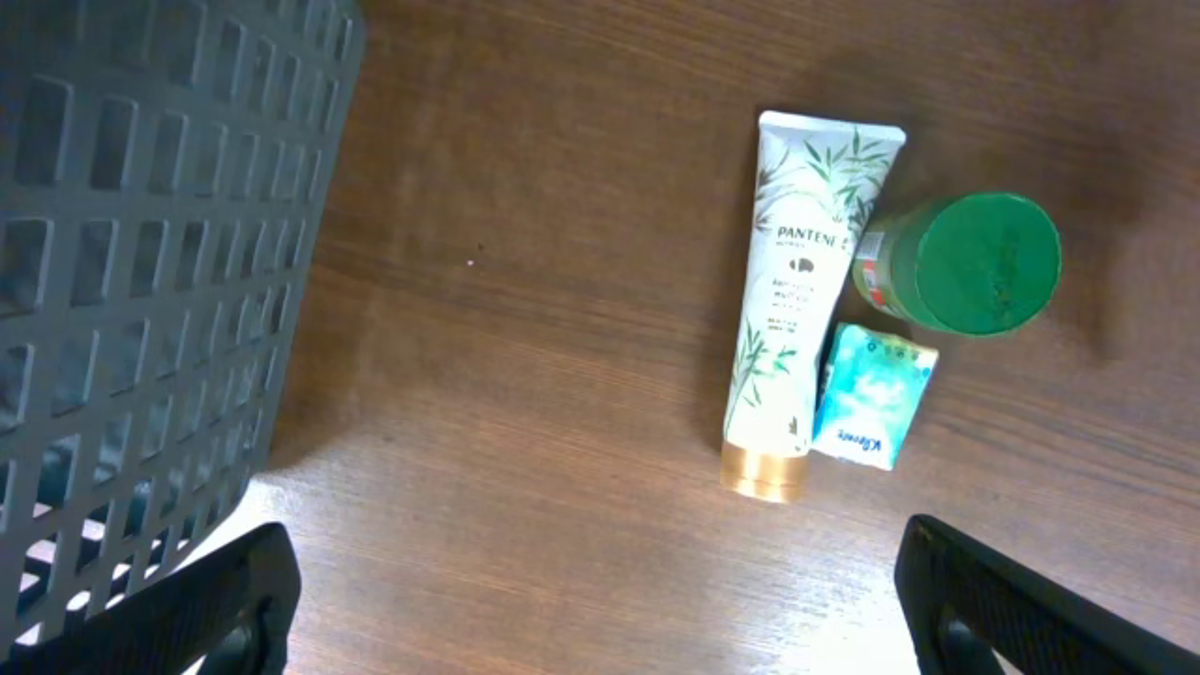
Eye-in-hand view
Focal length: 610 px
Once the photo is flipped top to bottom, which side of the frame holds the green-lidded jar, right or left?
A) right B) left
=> A
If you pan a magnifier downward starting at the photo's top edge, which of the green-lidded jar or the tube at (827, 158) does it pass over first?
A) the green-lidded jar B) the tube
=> B
